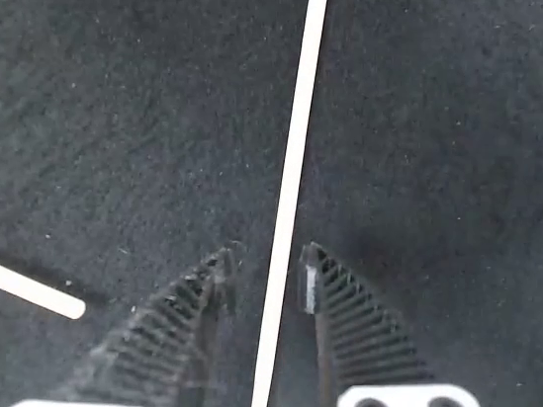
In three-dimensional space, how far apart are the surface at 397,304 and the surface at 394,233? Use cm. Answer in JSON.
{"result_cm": 2.5}
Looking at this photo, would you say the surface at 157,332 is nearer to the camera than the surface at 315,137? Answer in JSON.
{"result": true}
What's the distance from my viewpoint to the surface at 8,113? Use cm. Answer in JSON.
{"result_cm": 14.1}
